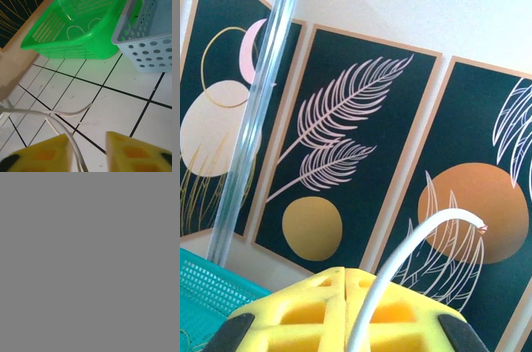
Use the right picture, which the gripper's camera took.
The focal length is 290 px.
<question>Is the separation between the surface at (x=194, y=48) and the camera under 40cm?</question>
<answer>Nope.</answer>
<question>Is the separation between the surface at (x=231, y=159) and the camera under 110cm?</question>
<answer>Yep.</answer>
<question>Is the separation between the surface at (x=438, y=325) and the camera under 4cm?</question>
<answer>Nope.</answer>
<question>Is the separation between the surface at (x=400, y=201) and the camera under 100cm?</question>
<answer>Yep.</answer>
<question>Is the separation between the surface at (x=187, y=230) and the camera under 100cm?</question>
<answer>Yep.</answer>
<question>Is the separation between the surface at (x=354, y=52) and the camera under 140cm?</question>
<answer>Yep.</answer>
